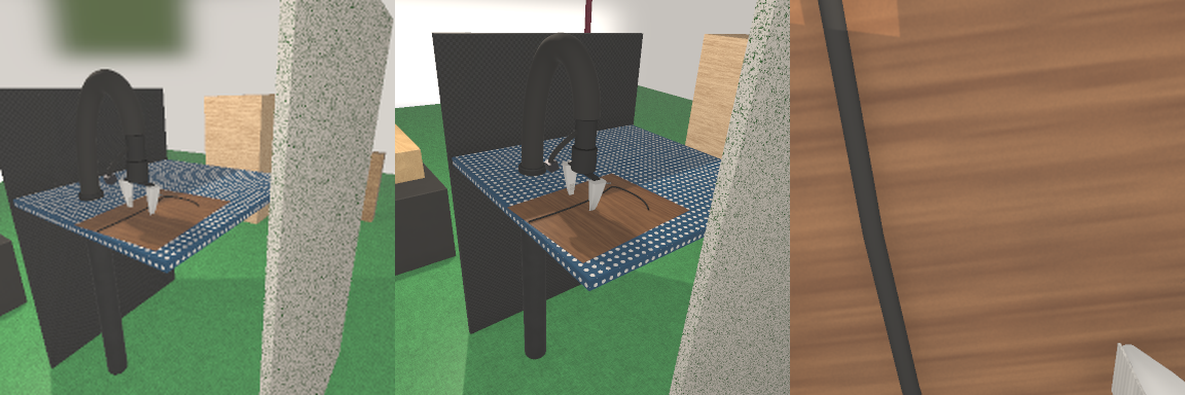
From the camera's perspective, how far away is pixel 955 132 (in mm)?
112

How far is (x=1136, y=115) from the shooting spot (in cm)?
11.2

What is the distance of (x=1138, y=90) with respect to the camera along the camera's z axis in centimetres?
11.0

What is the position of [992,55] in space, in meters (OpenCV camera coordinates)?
(0.001, -0.033, 0.106)

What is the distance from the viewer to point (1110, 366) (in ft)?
0.438

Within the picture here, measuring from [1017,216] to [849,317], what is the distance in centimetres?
5.5

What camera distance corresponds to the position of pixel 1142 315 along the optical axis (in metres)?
0.129

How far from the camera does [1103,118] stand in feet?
0.367

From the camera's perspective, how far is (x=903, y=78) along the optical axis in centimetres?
10.7

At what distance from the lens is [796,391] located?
0.133 meters

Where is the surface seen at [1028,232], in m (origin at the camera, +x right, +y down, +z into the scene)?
(0.011, 0.009, 0.120)

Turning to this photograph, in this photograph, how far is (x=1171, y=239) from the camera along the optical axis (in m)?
0.122

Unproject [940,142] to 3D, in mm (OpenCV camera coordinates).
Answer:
(-11, -14, 112)
